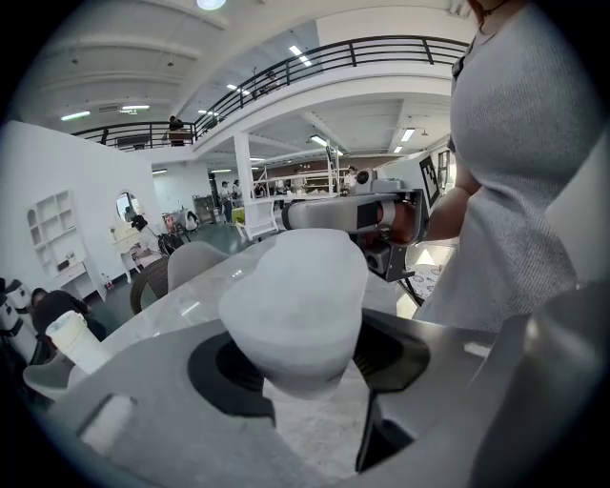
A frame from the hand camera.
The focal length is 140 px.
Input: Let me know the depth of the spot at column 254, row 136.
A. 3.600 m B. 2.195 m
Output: A.
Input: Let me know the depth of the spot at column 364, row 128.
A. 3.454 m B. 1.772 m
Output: A.
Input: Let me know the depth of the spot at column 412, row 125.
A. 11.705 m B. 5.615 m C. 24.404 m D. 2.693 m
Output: D.
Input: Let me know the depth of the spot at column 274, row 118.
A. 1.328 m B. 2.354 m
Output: B.
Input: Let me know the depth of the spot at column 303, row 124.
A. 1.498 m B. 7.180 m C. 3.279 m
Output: C.
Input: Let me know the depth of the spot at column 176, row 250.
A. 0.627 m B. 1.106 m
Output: A.
